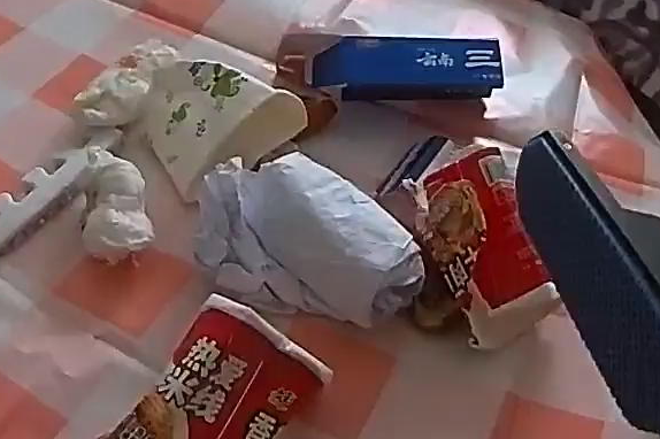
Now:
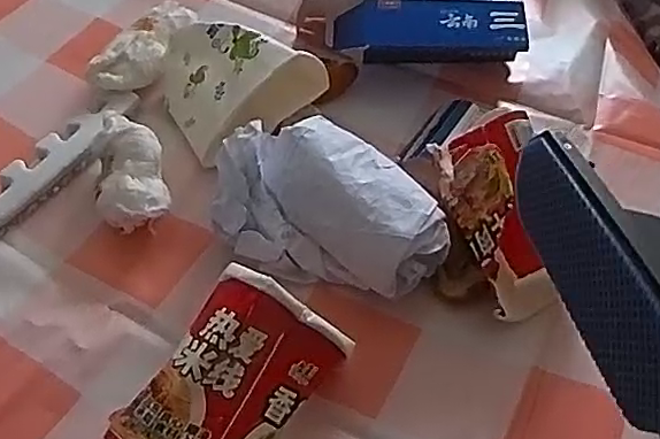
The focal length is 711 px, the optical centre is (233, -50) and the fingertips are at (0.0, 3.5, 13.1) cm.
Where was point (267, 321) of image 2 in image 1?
[247, 349]
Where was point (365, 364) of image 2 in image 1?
[342, 392]
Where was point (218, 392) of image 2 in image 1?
[200, 417]
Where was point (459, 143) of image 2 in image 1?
[434, 178]
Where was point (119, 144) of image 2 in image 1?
[103, 178]
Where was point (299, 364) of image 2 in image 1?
[278, 391]
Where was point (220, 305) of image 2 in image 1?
[201, 334]
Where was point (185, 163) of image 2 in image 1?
[168, 198]
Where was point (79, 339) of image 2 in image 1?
[65, 367]
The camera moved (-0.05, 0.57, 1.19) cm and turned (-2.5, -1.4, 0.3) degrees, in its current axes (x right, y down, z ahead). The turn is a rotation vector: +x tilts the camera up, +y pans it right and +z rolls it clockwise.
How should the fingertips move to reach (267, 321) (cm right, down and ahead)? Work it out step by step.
Match in image 1: (247, 349)
Lens distortion: too large to triangulate
Depth ~ 23.8 cm
Right of the camera ~ 1.3 cm
Down from the camera ~ 13.8 cm
Offset = (right, down, depth) - fingertips = (1.3, 13.8, 23.8) - (0.0, 3.5, 13.1) = (1.3, 10.3, 10.7) cm
Is that point where the fingertips would close? no
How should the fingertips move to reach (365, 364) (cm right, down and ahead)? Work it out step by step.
Match in image 1: (342, 392)
Lens distortion: too large to triangulate
Depth ~ 27.5 cm
Right of the camera ~ 5.9 cm
Down from the camera ~ 18.6 cm
Offset = (right, down, depth) - fingertips = (5.9, 18.6, 27.5) - (0.0, 3.5, 13.1) = (5.9, 15.1, 14.4) cm
Is that point where the fingertips would close? no
